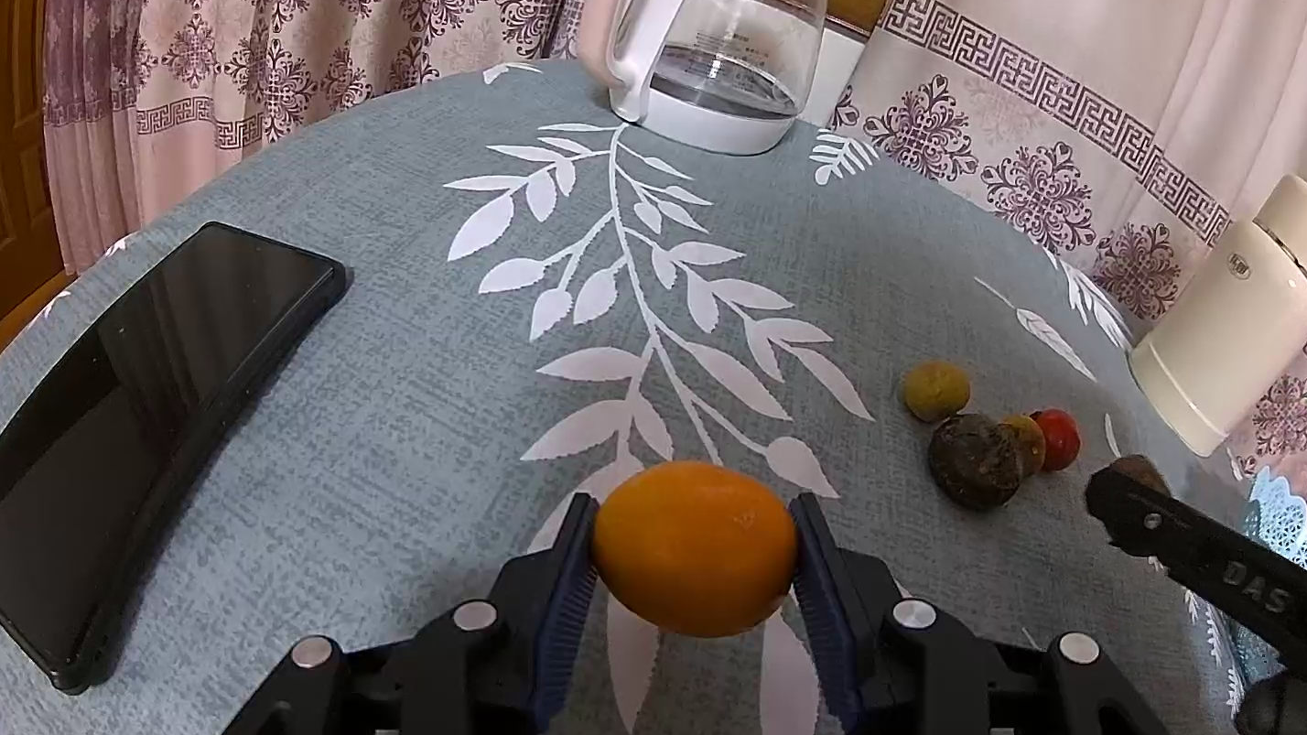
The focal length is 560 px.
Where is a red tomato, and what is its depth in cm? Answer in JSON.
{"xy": [1059, 427], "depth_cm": 22.5}
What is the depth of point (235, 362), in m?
0.12
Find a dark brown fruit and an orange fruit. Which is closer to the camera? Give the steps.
Dark brown fruit: at (972, 453), depth ~ 19.3 cm
Orange fruit: at (693, 544), depth ~ 9.7 cm
Compare the depths: 9.7 < 19.3
Answer: orange fruit
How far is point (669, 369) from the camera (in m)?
0.20
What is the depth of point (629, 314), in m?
0.21
